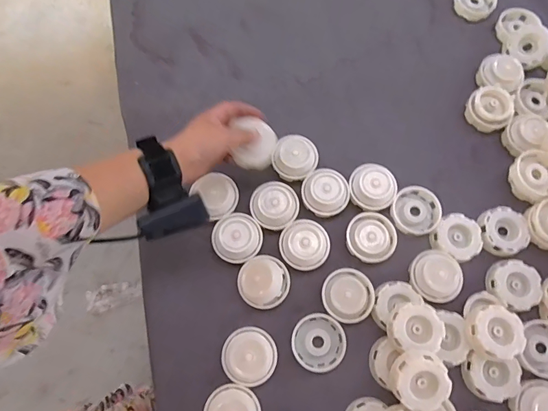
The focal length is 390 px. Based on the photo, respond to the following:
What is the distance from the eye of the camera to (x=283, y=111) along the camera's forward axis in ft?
2.017

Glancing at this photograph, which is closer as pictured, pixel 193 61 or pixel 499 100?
pixel 499 100

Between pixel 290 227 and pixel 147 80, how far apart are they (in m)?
0.399

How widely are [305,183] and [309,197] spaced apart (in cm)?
2.7

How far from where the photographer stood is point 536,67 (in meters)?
0.631

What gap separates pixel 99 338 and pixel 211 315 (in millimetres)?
1028

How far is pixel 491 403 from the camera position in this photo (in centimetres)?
47.8

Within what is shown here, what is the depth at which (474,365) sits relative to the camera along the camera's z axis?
48.8 cm

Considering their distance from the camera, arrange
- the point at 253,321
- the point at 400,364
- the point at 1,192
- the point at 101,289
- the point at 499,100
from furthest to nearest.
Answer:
the point at 101,289 > the point at 499,100 > the point at 253,321 > the point at 400,364 > the point at 1,192

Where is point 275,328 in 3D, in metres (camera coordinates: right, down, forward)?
(0.001, 0.160, 0.507)

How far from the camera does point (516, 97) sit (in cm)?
59.7

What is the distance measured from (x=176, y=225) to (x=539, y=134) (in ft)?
1.739

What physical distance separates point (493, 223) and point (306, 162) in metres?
0.274

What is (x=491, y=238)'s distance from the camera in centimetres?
53.7

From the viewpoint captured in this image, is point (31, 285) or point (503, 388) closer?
point (31, 285)

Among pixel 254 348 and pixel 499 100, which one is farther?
pixel 499 100

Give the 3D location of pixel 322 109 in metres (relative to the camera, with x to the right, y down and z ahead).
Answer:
(0.079, -0.156, 0.635)

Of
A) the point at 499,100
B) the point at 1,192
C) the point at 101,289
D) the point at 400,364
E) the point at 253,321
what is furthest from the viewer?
the point at 101,289

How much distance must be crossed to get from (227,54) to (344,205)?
34.8 centimetres

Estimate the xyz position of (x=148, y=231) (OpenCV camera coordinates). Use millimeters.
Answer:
(-137, 28, 425)

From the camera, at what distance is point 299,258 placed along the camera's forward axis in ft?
1.691

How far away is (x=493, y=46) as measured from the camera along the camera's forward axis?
2.177ft

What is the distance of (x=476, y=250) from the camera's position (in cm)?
53.1
